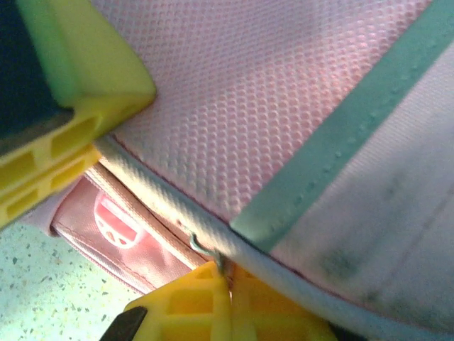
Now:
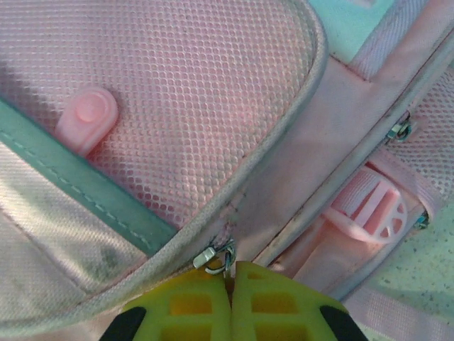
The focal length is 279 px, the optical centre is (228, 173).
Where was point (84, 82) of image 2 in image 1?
out of view
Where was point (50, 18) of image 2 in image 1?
out of view
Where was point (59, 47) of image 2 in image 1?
out of view
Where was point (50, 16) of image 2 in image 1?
out of view
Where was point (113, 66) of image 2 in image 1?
out of view
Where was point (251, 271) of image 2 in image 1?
on the gripper
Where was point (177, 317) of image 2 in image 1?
on the gripper
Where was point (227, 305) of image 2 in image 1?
on the gripper
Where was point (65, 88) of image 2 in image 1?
out of view
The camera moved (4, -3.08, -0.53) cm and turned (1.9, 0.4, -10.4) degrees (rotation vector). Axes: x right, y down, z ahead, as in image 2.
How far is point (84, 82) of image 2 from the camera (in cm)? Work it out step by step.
In image 1: out of view, so can't triangulate
Depth by eye ≈ 9.1 cm
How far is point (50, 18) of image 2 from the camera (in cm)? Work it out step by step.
In image 1: out of view, so can't triangulate
Depth by eye ≈ 9.6 cm
